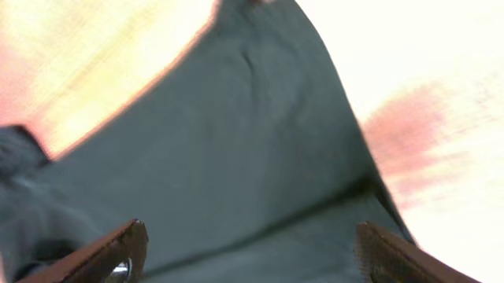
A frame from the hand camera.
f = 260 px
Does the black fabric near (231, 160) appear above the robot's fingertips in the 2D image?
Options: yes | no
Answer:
yes
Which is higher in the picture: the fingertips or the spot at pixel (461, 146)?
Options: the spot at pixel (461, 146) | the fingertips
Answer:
the spot at pixel (461, 146)
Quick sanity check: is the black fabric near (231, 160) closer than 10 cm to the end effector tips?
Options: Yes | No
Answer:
No
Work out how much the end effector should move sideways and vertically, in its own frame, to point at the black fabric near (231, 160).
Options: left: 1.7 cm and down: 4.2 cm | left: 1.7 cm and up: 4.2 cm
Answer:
left: 1.7 cm and down: 4.2 cm
